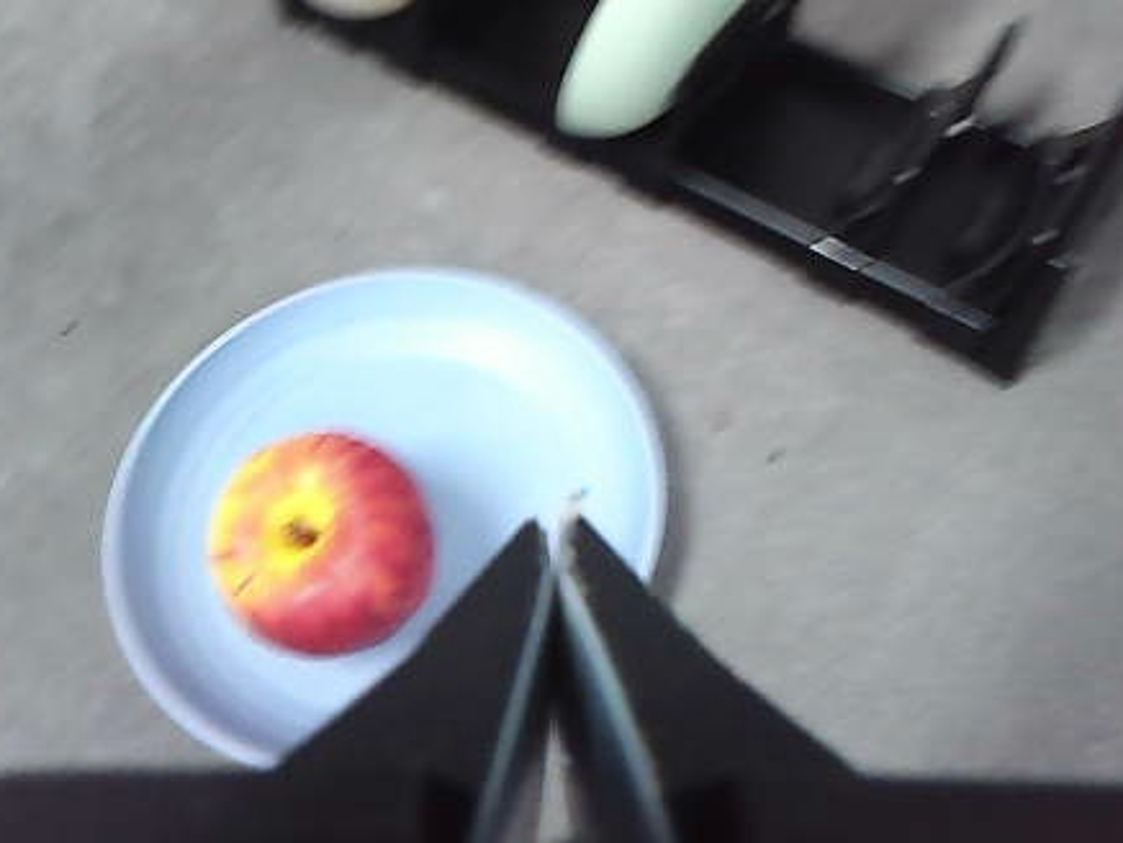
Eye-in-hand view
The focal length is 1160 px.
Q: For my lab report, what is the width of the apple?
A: 69mm
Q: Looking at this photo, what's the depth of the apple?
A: 364mm
